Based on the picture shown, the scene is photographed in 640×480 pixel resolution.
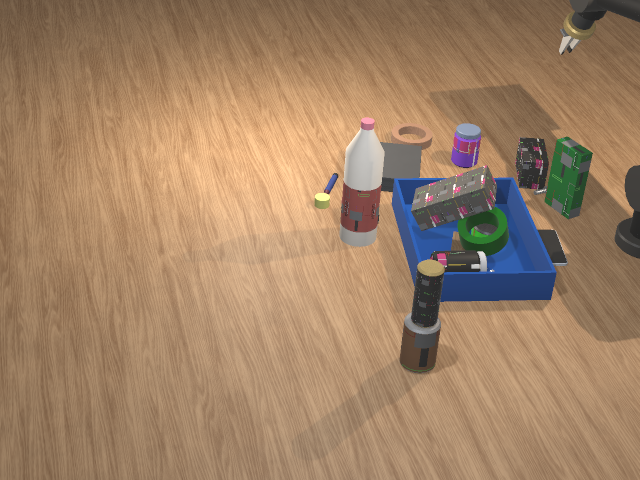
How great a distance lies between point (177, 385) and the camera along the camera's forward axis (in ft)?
7.294

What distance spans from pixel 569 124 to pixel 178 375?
1.509 meters

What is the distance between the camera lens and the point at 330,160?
2977 mm

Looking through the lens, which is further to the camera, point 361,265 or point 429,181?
point 429,181

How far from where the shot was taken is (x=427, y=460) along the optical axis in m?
2.090

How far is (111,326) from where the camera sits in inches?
93.02

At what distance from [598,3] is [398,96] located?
2.442ft

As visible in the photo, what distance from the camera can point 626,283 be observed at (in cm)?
258.8

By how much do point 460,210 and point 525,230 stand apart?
19.8 cm

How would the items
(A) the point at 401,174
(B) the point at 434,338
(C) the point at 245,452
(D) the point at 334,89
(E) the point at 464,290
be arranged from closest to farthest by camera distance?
(C) the point at 245,452 → (B) the point at 434,338 → (E) the point at 464,290 → (A) the point at 401,174 → (D) the point at 334,89

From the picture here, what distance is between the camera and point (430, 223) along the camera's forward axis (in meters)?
2.621

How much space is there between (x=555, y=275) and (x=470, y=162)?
573mm

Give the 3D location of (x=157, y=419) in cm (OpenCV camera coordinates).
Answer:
(-30.8, 34.0, 214.2)

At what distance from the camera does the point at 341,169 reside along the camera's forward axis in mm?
2941

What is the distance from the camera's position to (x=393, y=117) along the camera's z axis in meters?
3.193

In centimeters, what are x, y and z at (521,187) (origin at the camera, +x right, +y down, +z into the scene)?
(51.9, -13.5, 291.0)

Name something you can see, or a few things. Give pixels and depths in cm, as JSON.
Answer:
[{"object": "can", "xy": [419, 346], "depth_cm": 224.7}]

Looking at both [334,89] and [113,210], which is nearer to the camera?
[113,210]
